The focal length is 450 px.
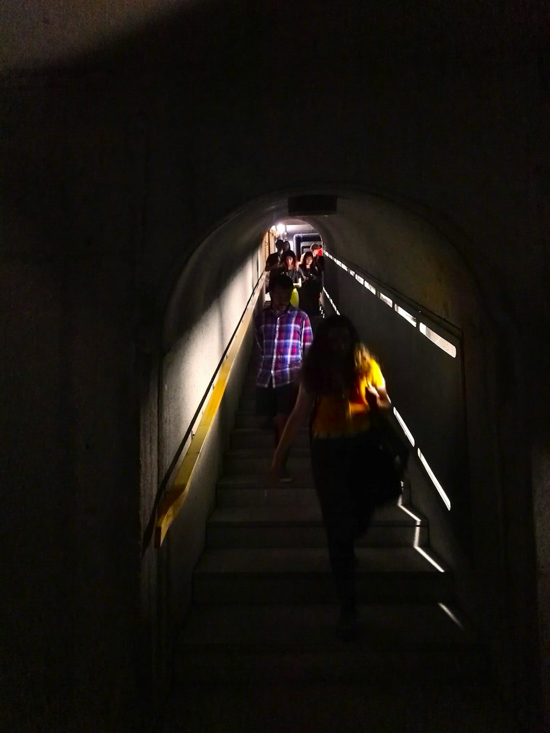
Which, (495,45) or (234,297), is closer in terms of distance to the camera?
(495,45)

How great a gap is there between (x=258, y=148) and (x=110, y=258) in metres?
0.97

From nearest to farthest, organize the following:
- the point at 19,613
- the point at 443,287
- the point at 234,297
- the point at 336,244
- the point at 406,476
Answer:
the point at 19,613 < the point at 443,287 < the point at 406,476 < the point at 234,297 < the point at 336,244

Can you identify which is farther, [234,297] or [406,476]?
[234,297]

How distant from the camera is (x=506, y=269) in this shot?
7.52ft

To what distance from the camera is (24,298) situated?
235 cm

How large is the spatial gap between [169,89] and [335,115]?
887 millimetres

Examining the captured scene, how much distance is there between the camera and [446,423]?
306cm

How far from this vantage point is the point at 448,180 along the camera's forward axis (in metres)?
2.31

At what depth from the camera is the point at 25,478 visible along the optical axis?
2316 millimetres

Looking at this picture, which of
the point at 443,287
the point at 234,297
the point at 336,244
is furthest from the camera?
the point at 336,244

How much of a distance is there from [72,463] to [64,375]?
1.48 ft

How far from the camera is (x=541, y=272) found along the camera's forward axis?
227cm

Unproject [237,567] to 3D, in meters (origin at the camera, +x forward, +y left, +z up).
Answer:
(3.12, 0.26, -1.40)

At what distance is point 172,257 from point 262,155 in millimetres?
709

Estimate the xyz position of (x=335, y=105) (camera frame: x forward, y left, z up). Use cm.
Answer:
(235, -32, 136)

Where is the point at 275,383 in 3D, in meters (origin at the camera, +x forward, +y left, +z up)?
(3.79, 0.00, -0.14)

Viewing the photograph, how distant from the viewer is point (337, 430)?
2525 millimetres

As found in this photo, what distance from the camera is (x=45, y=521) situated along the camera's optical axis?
2.30 meters

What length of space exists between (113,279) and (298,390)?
3.94 ft

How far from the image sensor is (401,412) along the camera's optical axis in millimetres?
4223

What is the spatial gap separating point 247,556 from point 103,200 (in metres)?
2.54
